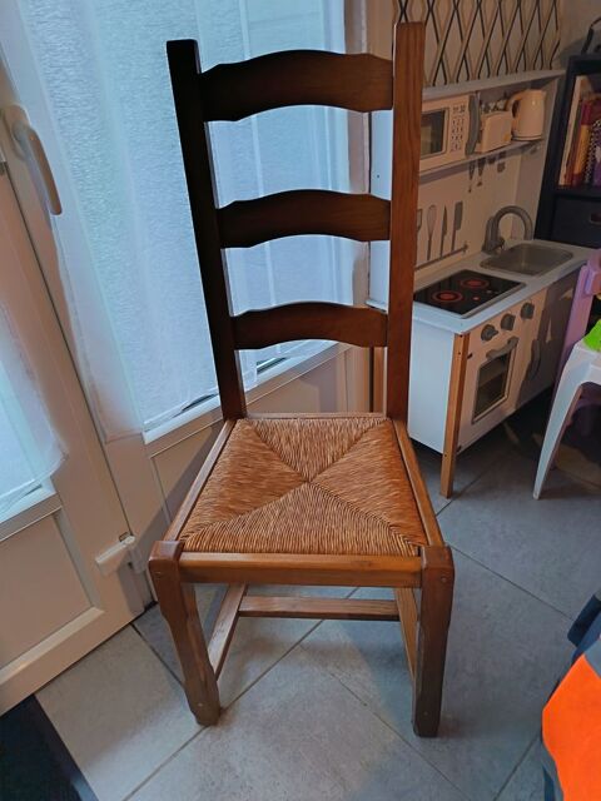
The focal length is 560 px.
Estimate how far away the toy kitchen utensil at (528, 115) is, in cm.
147.7
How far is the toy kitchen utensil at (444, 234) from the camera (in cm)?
150.1
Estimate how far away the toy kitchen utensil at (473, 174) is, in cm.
147.2
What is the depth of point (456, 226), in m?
1.527
